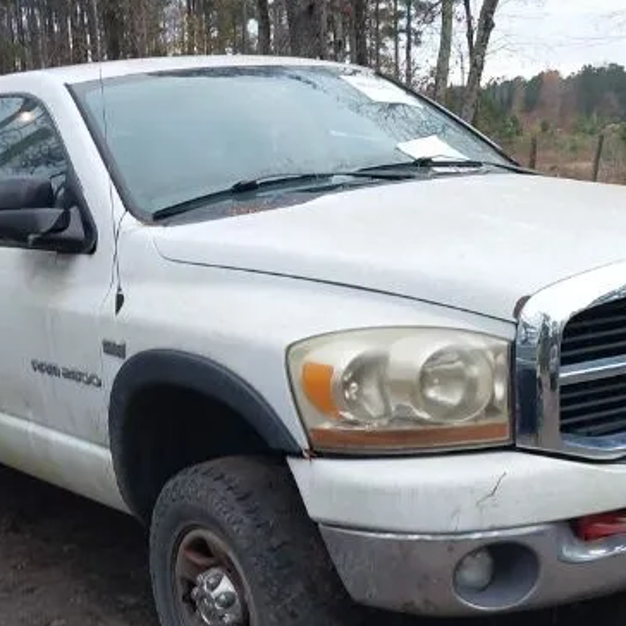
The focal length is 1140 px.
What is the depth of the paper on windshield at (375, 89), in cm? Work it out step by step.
Endpoints: (343, 75), (413, 105)
Actual span ≈ 30.3 cm
Span in the image = √((413 - 343)² + (105 - 75)²) = 76 px
Distance from the camera = focal length · actual span / span in the image = 1140 · 30.3 / 76 = 454.5 cm
